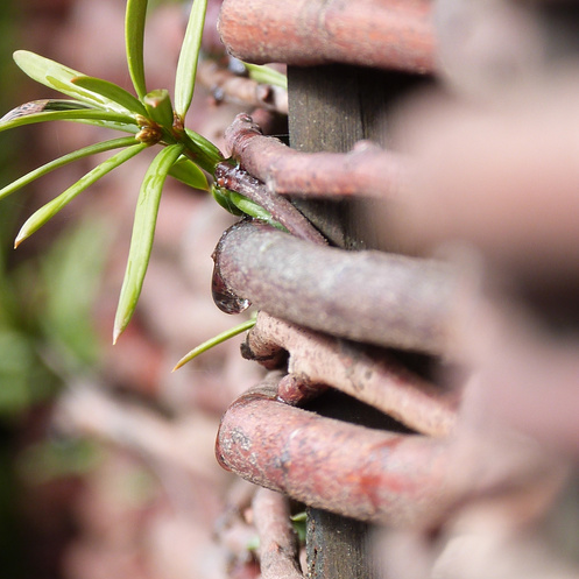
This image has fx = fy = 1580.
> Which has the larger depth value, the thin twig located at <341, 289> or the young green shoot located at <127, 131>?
young green shoot
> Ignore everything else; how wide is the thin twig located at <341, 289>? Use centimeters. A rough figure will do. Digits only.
1
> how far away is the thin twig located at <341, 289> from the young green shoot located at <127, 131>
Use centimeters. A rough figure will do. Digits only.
5
